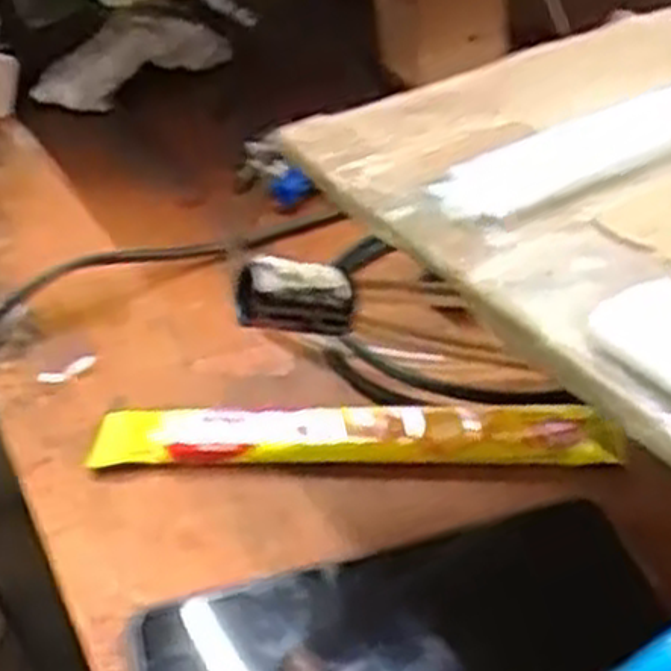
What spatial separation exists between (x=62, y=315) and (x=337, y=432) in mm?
175

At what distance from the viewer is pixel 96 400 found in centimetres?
49.1

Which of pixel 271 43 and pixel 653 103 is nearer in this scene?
pixel 653 103

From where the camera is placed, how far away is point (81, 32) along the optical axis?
738 mm

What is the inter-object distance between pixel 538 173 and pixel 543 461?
0.139 m

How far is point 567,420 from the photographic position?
43.1cm

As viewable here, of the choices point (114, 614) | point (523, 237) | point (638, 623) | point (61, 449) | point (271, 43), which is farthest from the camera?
point (271, 43)

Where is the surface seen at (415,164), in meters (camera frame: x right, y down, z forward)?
(0.025, -0.054, 0.362)

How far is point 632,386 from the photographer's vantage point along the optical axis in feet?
0.789

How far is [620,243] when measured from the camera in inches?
11.57

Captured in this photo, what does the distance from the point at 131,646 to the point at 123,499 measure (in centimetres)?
8.2

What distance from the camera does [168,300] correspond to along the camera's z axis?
1.799 ft

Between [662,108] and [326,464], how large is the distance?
0.183 m

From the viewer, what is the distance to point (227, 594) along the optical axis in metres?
0.375

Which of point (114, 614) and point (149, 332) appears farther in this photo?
point (149, 332)

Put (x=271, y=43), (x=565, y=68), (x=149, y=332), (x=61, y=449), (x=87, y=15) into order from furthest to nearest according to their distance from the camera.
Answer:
(x=271, y=43), (x=87, y=15), (x=149, y=332), (x=61, y=449), (x=565, y=68)

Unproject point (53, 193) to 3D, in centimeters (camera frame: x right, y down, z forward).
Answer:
(-15.9, -8.0, 66.4)

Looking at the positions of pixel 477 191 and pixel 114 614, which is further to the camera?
pixel 114 614

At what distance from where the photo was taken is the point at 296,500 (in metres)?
0.426

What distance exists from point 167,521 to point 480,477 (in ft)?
0.382

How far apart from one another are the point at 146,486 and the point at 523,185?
0.199 meters

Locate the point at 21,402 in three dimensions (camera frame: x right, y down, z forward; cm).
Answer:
(-13.2, 2.8, 49.8)

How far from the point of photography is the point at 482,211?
0.320 metres
